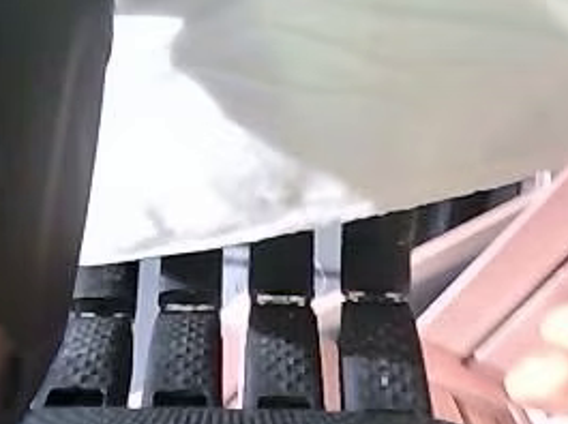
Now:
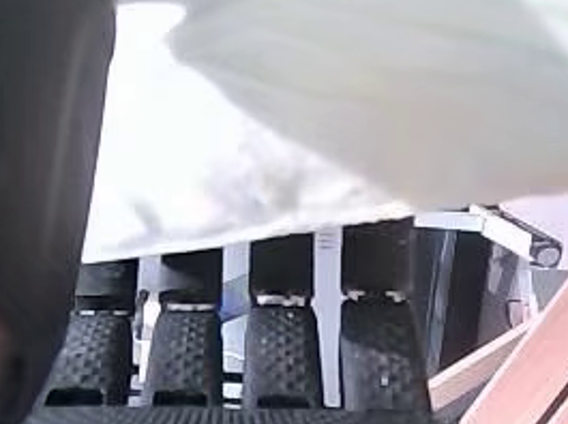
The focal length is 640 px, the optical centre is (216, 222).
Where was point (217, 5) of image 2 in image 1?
moved
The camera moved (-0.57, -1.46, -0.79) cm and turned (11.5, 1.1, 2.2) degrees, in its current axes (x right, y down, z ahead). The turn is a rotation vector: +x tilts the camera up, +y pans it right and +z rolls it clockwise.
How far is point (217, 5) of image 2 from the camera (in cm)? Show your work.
Same point in image 1: it moved, so can't triangulate
Estimated depth ≈ 9.9 cm
